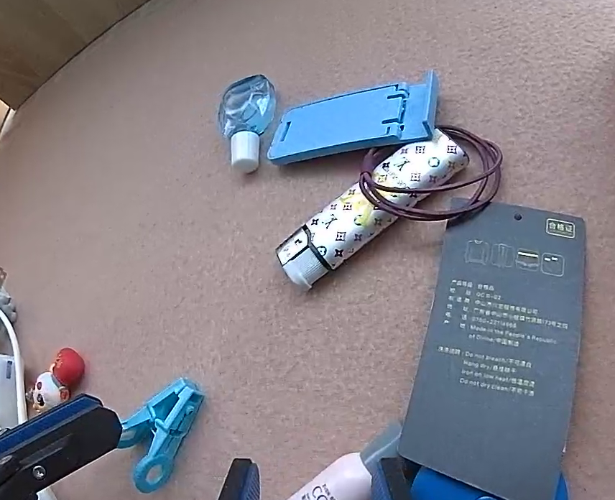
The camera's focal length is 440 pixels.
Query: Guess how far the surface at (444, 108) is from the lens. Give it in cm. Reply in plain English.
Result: The z-distance from the camera to the surface at (444, 108) is 17.6cm.
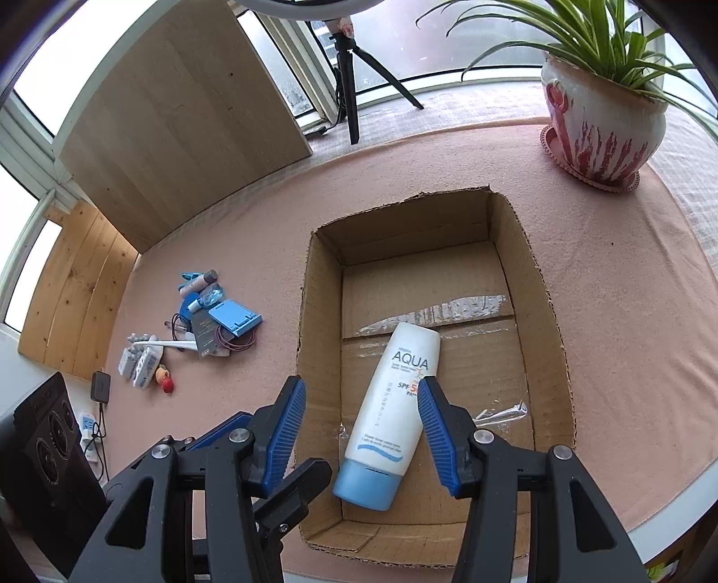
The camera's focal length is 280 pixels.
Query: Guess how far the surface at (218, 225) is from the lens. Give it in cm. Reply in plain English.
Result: The z-distance from the camera to the surface at (218, 225) is 43.2cm.
